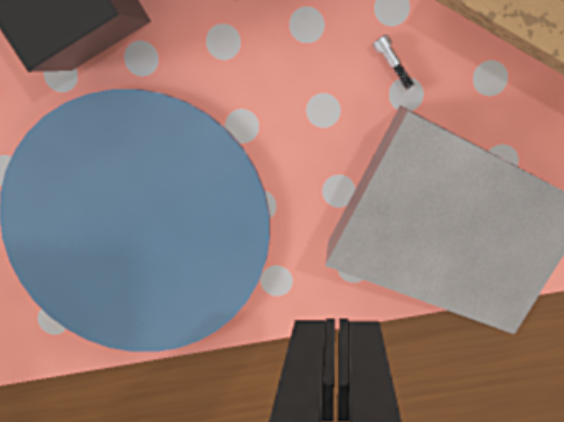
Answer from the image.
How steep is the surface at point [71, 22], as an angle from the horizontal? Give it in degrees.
0
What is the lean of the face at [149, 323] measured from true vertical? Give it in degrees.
90
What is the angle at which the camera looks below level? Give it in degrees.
76
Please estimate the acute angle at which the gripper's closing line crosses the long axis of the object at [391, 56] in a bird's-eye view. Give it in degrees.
55
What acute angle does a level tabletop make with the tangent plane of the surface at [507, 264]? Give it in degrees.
21
